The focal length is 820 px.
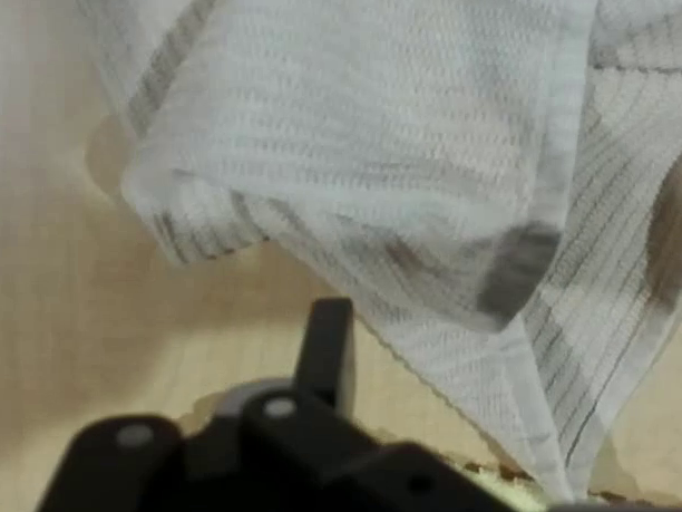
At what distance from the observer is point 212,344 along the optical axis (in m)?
0.280

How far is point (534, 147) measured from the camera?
225mm

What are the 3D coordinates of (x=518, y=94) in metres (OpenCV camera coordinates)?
(0.051, -0.047, 0.231)

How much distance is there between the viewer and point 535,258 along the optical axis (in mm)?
224

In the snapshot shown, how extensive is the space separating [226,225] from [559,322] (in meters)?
0.116

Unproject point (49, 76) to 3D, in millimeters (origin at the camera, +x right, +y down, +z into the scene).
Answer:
(-88, -55, 259)

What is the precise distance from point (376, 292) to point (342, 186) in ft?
0.132

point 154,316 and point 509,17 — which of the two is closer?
point 509,17

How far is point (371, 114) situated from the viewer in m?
0.231

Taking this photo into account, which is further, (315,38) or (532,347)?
(532,347)

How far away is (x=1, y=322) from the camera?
0.280 meters

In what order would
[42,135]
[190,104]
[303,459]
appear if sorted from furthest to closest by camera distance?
1. [42,135]
2. [190,104]
3. [303,459]

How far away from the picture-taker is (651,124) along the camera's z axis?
0.803 feet

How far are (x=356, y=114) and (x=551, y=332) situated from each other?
103mm

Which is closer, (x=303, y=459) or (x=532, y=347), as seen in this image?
(x=303, y=459)

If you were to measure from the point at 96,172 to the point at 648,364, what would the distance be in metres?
0.192

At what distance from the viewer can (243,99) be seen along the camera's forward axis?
22.0cm

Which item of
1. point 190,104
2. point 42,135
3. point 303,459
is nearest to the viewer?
point 303,459

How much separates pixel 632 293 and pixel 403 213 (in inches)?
3.77

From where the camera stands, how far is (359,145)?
22.7 centimetres

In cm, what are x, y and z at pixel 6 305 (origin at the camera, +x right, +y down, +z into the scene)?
(-10.7, 1.6, 27.8)

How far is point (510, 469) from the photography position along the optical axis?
0.286 meters

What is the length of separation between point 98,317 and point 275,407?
0.177 m
